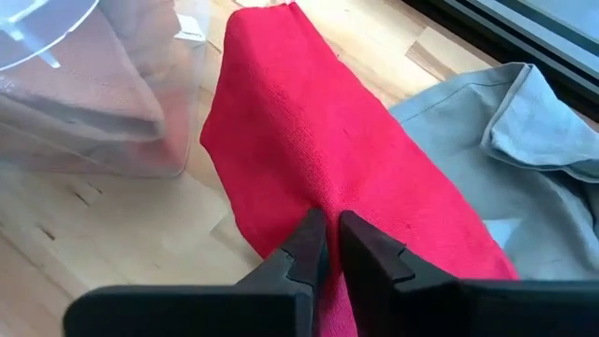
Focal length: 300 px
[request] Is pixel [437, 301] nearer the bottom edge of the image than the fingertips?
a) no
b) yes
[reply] b) yes
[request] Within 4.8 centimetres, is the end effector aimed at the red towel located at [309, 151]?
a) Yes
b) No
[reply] a) Yes
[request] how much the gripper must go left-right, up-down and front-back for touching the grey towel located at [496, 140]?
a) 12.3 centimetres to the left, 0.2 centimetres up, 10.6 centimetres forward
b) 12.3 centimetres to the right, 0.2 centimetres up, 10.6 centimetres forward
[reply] b) 12.3 centimetres to the right, 0.2 centimetres up, 10.6 centimetres forward
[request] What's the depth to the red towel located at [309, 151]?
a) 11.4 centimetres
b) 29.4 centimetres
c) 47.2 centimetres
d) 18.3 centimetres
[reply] a) 11.4 centimetres
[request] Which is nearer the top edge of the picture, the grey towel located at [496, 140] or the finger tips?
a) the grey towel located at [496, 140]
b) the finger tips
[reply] a) the grey towel located at [496, 140]
